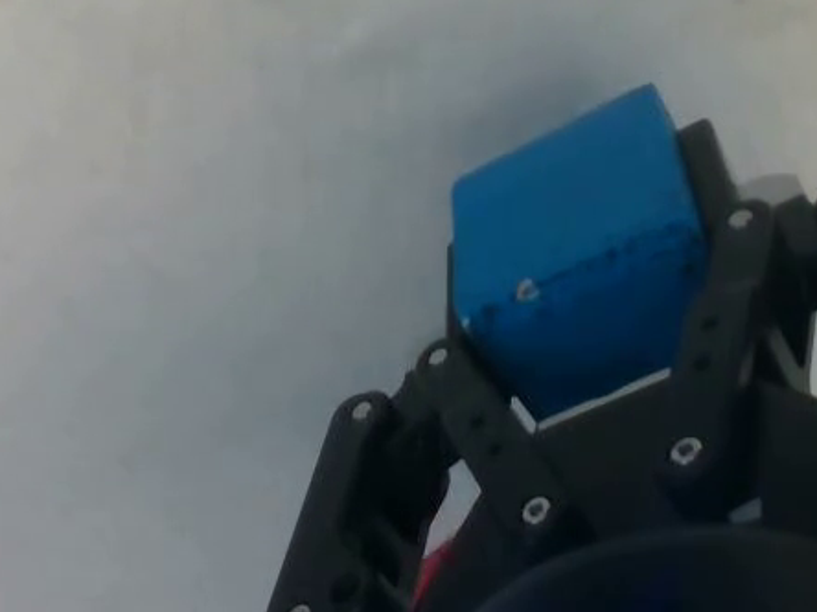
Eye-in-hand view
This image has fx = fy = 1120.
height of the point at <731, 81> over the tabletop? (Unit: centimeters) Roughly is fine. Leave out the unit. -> 0
